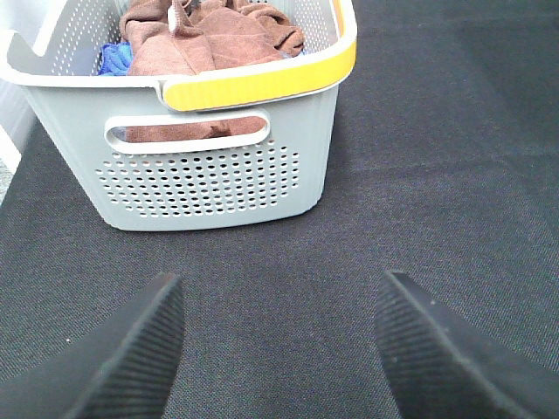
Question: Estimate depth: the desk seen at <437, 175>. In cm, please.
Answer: roughly 47.3 cm

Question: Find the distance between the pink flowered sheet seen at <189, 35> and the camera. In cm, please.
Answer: not in frame

